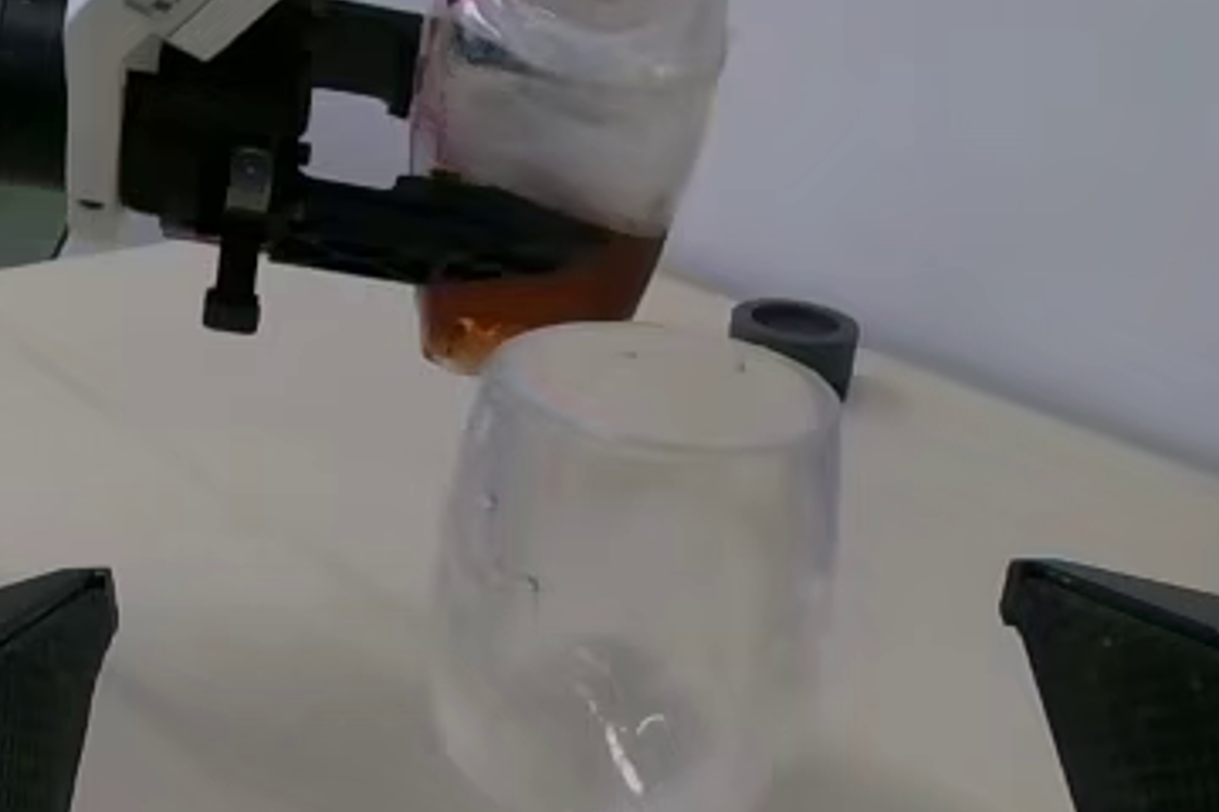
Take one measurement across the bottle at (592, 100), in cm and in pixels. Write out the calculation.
True size ~ 5.8 cm
Edge pixels: (423, 57), (702, 129)
Size in pixels = sqrt((702 - 423)**2 + (129 - 57)**2) = 288 px
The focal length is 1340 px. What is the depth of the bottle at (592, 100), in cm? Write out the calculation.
Distance = focal length * true size / size in pixels = 1340 * 5.8 / 288 = 27.0 cm
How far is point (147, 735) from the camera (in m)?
0.385
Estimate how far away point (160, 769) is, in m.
0.372
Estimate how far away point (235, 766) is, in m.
0.375
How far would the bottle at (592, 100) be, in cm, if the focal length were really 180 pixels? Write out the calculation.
Distance = focal length * true size / size in pixels = 180 * 5.8 / 288 = 3.6 cm
